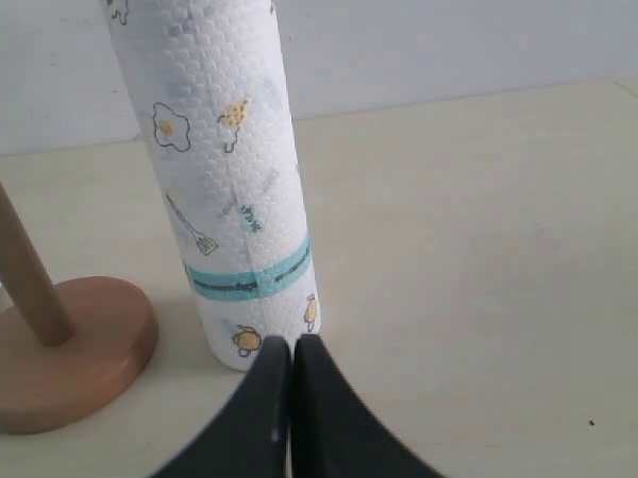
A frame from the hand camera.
How far would the fingers have to move in a straight line to touch the paper towel roll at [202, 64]?
A. 1.5 inches
B. 6.4 inches
C. 3.1 inches
-> B
